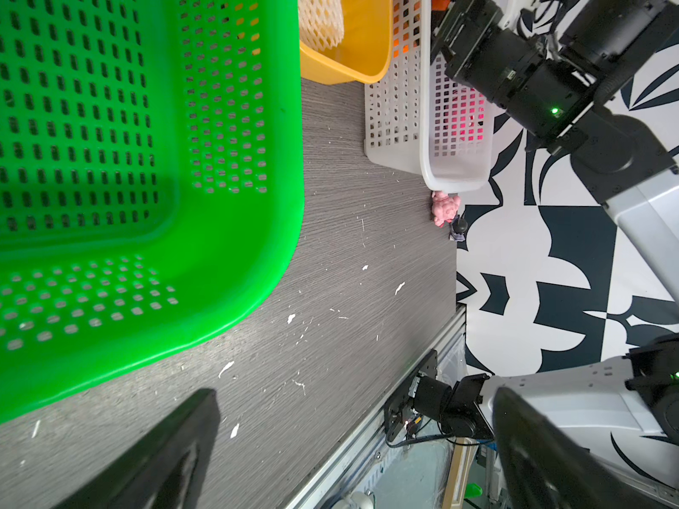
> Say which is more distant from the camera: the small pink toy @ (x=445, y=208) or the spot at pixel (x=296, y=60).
The small pink toy @ (x=445, y=208).
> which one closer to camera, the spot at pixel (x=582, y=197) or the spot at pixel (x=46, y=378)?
The spot at pixel (x=46, y=378).
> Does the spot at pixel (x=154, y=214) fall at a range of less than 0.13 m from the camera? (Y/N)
N.
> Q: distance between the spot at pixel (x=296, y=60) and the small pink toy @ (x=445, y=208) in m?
Roughly 0.435 m.
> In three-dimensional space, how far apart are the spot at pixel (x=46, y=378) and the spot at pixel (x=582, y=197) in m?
Roughly 0.769 m.
